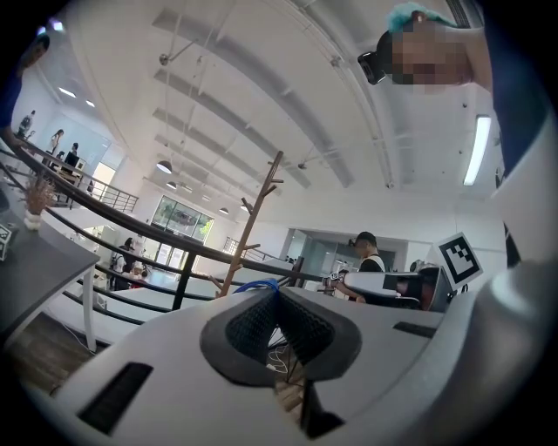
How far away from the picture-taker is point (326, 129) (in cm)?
214.1

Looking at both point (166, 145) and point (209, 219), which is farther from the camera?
point (209, 219)

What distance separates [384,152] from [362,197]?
1396 millimetres

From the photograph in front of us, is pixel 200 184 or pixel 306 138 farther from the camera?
pixel 200 184

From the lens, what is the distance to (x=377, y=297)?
0.126 m

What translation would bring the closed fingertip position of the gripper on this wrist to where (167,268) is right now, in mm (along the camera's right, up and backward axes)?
(-740, -257, -611)

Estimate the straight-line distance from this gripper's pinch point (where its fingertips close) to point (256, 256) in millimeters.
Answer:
5386

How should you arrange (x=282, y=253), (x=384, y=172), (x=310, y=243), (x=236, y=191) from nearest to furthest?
(x=384, y=172) < (x=282, y=253) < (x=310, y=243) < (x=236, y=191)

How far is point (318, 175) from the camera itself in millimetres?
3622

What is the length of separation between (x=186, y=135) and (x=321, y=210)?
4.803 metres

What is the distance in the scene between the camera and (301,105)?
1864mm

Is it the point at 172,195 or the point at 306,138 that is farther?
the point at 172,195

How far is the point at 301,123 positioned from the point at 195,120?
117.03 inches

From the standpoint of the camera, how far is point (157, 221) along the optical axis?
16.641 ft

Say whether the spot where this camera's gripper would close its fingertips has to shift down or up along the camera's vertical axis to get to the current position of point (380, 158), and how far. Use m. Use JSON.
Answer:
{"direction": "up", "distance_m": 1.306}

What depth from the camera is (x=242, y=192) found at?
594.8 cm

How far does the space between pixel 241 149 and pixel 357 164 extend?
10.591 feet

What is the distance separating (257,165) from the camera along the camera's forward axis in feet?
13.923

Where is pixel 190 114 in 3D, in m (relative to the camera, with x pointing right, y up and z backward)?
(-2.295, 2.948, -2.565)

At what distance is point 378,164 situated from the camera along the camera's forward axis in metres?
2.217

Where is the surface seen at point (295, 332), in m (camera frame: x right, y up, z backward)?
(0.014, -0.081, -0.080)

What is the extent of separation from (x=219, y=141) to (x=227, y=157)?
0.610 m

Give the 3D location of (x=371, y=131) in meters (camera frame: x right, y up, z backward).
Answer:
(1.642, 1.577, -1.668)

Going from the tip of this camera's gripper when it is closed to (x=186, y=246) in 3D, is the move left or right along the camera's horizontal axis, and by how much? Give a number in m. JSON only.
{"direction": "left", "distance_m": 0.609}

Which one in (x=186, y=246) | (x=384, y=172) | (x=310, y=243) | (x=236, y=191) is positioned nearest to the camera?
(x=186, y=246)

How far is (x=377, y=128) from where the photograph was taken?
1.503m

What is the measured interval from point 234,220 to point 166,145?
481.4 centimetres
